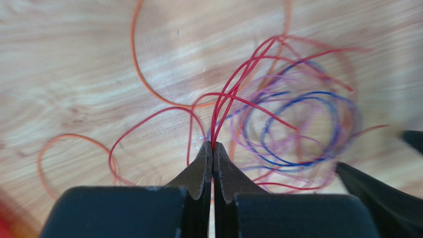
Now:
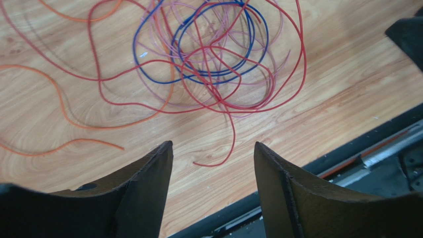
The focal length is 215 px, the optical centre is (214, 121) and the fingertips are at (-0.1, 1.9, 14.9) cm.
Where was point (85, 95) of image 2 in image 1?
[139, 165]
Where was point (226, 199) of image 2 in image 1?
out of view
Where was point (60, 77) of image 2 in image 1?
[115, 148]
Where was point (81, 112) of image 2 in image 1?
[132, 180]
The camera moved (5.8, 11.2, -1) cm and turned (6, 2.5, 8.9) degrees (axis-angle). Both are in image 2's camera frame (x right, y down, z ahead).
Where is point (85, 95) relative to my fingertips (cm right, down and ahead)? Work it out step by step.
Same point in image 1: (139, 165)
Lens distortion: small
With the camera's turn undone = (139, 165) rotated by (-6, -2.5, -8.9) degrees = (136, 202)
Shift in y = 202 - 95 = 107 px
Pixels from centre = 202 - 121 = 81 px
Depth = (focal length · move down - pixels from centre · move ahead) / shift = (215 · 11.2 - 81 · (-1)) / 107 = (2408 - (-81)) / 107 = 2489 / 107 = 23.3 cm
Right of the camera = (x - centre x) · depth / focal length = (85 - 214) · 23.3 / 215 = -14.0 cm
Down from the camera = (y - centre y) · depth / focal length = (95 - 121) · 23.3 / 215 = -2.8 cm
Offset = (right, down, depth) - fingertips = (-14.0, -2.8, 23.3) - (-0.1, 1.9, 14.9) = (-13.9, -4.7, 8.4) cm
Between the fingers? no
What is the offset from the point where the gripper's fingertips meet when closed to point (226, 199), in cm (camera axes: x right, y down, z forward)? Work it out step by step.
Same point in image 1: out of view, so can't triangulate
Estimated depth ≈ 27.9 cm
Right of the camera = (x - centre x) · depth / focal length = (226 - 214) · 27.9 / 215 = 1.6 cm
Down from the camera = (y - centre y) · depth / focal length = (199 - 121) · 27.9 / 215 = 10.1 cm
Offset = (right, down, depth) - fingertips = (1.6, 10.1, 27.9) - (-0.1, 1.9, 14.9) = (1.7, 8.2, 13.0) cm
Between the fingers? no
